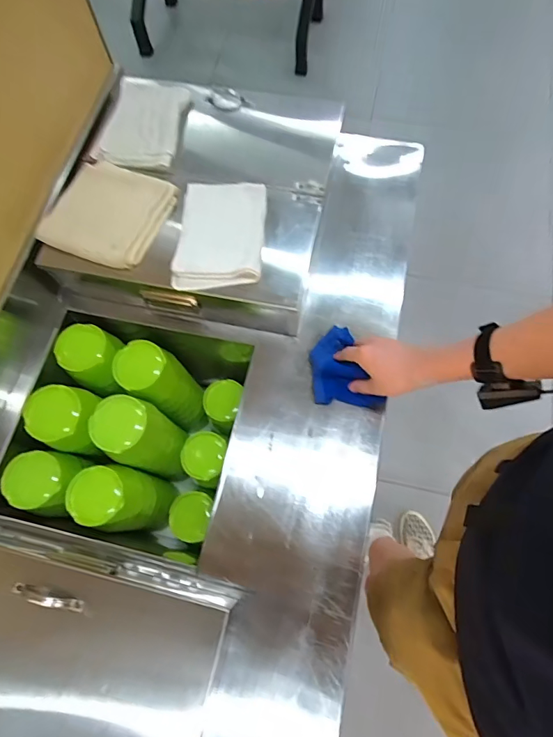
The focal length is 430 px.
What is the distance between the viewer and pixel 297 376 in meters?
0.745

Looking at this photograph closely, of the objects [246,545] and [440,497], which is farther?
[440,497]

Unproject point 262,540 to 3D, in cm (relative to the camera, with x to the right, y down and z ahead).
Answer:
(-2.1, 25.6, 63.7)

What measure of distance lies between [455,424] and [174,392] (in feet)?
2.948

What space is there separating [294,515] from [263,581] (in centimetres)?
10.1

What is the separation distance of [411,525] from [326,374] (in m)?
0.861

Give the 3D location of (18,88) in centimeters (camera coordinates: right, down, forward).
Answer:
(-50.5, -54.7, 84.1)

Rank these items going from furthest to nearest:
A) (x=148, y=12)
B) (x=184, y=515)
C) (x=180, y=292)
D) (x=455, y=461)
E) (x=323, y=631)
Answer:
(x=148, y=12) > (x=455, y=461) > (x=184, y=515) > (x=180, y=292) > (x=323, y=631)

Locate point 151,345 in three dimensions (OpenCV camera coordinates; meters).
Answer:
(-0.218, -0.040, 0.750)

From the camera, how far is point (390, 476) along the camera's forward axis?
1428mm

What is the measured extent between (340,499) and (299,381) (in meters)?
0.206

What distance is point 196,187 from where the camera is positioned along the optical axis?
72.2cm

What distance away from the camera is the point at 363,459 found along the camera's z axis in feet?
2.307

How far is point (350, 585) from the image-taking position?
2.020 feet

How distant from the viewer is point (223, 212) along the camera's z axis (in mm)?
721

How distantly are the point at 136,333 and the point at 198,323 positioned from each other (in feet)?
0.468

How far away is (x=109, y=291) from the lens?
0.777 meters

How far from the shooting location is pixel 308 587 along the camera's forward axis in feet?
2.011

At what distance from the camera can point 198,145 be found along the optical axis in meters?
2.050

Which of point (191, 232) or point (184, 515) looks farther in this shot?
point (184, 515)

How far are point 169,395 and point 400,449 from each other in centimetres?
85.8

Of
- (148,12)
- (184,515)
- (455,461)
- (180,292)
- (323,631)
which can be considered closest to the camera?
(323,631)

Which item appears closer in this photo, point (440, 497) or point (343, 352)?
point (343, 352)
